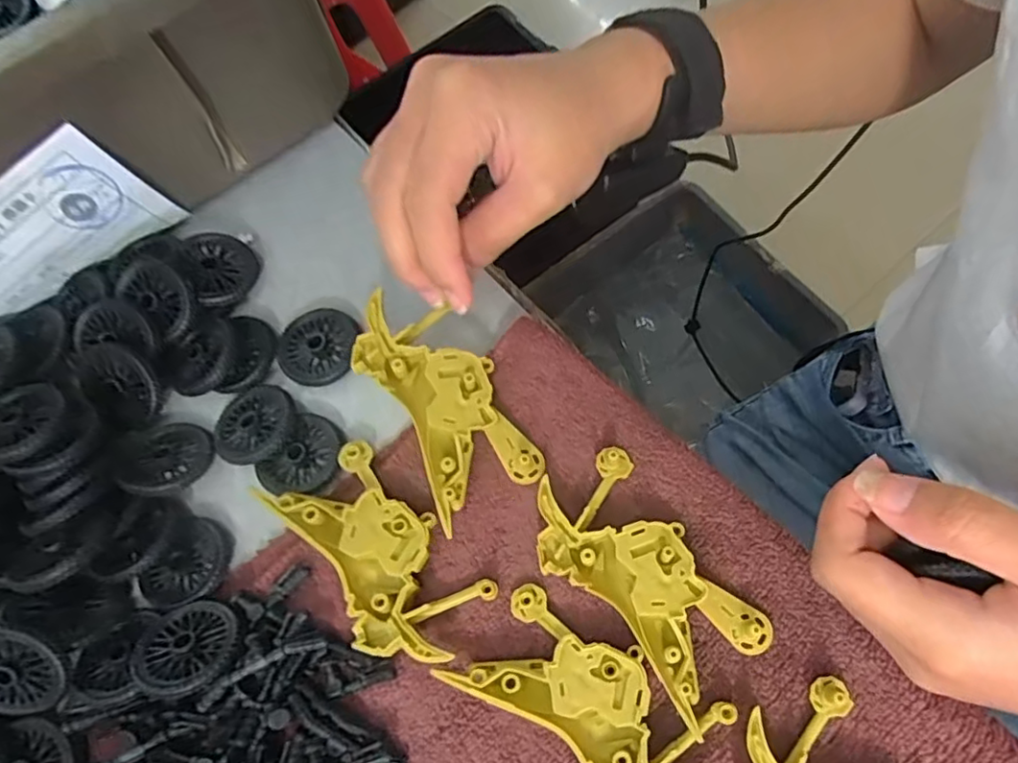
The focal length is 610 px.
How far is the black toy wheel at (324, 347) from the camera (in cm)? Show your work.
Endpoints: (276, 344), (355, 344)
Real size: about 3.6 cm
Size in the image = 355 - 276 = 79 px
Depth = focal length * real size / size in the image = 610 * 3.6 / 79 = 27.8 cm
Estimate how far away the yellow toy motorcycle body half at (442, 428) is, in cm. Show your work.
Endpoints: (377, 292), (448, 538)
Real size: about 10.7 cm
Size in the image = sqrt((448 - 377)^2 + (538 - 292)^2) = 256 px
Depth = focal length * real size / size in the image = 610 * 10.7 / 256 = 25.5 cm
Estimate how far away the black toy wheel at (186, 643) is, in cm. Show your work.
Endpoints: (134, 648), (239, 648)
Real size: about 4.0 cm
Size in the image = 239 - 134 = 105 px
Depth = focal length * real size / size in the image = 610 * 4.0 / 105 = 23.2 cm
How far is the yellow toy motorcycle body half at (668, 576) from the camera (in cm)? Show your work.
Endpoints: (609, 446), (698, 736)
Real size: about 11.6 cm
Size in the image = sqrt((698 - 609)^2 + (736 - 446)^2) = 303 px
Depth = focal length * real size / size in the image = 610 * 11.6 / 303 = 23.4 cm
